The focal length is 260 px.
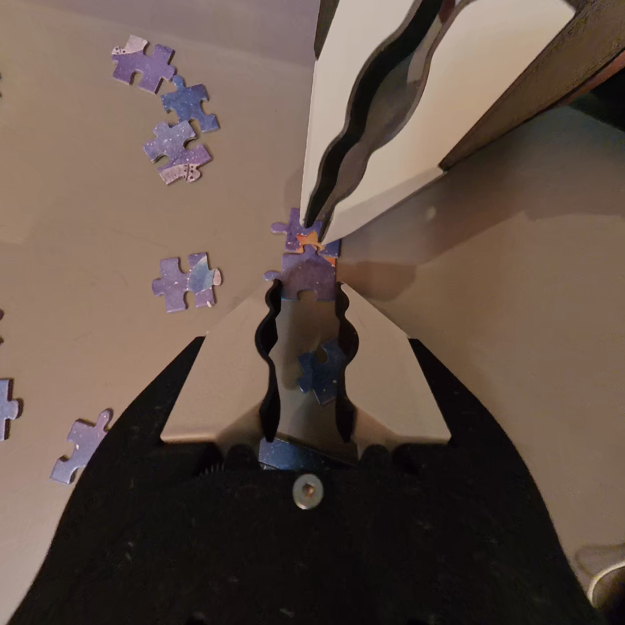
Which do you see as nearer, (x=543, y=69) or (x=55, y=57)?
(x=543, y=69)

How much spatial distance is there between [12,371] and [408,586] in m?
0.20

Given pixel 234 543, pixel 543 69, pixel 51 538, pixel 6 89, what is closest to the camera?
pixel 234 543

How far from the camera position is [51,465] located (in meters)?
0.14

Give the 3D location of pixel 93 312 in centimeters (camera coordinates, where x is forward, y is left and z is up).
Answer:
(14.7, 12.3, 0.0)

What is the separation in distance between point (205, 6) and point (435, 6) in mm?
167

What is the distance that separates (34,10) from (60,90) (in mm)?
55

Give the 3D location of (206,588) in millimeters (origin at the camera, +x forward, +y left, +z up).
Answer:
(39, 16, -41)

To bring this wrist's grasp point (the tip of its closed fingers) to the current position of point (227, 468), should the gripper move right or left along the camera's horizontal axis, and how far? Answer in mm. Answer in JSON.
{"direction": "left", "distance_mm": 19}

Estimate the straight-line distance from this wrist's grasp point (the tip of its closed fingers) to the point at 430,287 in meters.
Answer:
0.07

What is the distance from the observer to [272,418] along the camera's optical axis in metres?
0.07

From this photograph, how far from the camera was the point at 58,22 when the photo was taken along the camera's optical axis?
0.16m

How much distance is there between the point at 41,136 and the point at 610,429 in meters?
0.38

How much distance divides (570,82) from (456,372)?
12.9cm

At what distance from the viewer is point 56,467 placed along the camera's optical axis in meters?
0.14

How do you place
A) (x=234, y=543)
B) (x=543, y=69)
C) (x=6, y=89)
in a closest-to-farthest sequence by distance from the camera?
(x=234, y=543)
(x=543, y=69)
(x=6, y=89)

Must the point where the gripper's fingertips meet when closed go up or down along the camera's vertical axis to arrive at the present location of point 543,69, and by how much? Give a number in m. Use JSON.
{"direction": "up", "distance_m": 0.050}

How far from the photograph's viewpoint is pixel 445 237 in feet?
0.53

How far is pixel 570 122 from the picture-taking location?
0.17m

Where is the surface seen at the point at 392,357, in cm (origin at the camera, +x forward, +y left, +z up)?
(8.7, -2.6, -1.5)

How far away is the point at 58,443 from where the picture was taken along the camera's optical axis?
0.14 m

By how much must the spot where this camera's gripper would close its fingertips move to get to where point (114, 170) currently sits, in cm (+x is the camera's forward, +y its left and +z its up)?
(0.2, 11.7, 6.9)

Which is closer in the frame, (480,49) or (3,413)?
(480,49)

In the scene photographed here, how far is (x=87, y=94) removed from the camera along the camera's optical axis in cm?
15.8

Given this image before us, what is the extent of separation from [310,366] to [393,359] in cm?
7.1

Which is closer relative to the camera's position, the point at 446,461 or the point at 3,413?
the point at 446,461

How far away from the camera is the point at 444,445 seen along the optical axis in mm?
62
